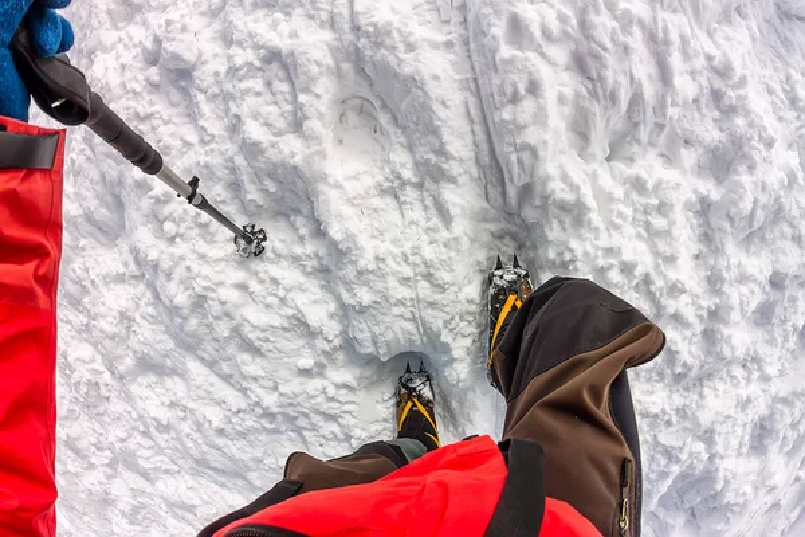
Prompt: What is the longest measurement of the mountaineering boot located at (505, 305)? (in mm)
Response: 274mm

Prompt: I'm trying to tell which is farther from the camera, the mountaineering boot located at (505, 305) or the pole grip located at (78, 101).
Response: The mountaineering boot

